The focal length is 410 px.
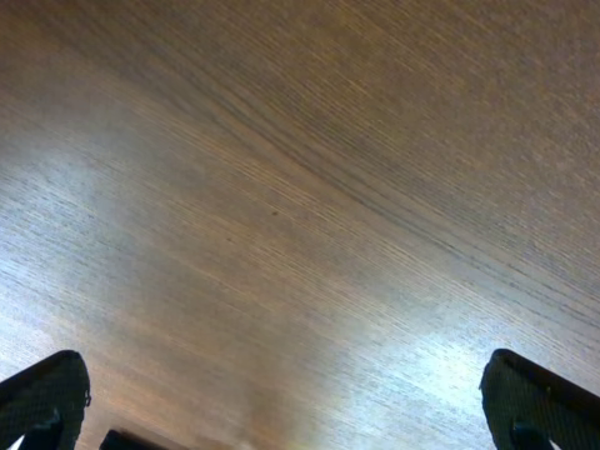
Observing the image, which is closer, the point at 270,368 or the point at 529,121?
the point at 529,121

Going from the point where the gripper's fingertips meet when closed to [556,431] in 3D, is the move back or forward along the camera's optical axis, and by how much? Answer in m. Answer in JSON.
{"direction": "back", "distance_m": 0.023}

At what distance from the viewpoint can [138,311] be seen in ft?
1.050

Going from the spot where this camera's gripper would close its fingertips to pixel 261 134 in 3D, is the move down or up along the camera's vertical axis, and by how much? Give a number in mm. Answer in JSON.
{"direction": "up", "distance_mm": 90}

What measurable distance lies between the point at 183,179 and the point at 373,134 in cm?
12.6

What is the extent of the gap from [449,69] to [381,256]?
123 millimetres

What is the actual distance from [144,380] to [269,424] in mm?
118

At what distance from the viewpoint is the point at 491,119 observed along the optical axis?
23.5 cm

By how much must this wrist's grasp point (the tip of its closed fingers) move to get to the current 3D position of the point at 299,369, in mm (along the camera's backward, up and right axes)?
(-235, -84, 3)

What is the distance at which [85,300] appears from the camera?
0.320 meters

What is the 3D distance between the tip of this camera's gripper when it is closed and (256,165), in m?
0.181

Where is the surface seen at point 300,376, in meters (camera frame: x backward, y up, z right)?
(-0.334, -0.125, 0.000)

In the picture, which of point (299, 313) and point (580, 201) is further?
point (299, 313)

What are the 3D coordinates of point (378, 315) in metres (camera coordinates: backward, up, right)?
(-0.300, -0.067, 0.057)

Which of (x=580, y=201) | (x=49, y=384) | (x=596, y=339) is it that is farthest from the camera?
(x=596, y=339)

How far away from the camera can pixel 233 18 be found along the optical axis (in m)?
0.224

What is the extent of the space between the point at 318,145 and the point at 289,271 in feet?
0.307

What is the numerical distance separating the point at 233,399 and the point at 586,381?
281 mm

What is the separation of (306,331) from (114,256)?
0.156 meters

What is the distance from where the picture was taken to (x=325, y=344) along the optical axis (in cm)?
31.6

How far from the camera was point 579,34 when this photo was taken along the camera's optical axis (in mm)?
213

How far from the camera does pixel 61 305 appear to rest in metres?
0.325

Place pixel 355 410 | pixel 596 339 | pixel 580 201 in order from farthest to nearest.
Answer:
pixel 355 410 > pixel 596 339 > pixel 580 201

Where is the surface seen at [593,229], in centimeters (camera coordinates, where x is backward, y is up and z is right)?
(-25.8, -0.3, 18.4)

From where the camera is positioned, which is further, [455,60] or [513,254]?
[513,254]

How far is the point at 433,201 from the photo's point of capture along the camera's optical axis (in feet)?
0.851

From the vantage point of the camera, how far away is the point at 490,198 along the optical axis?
25.5cm
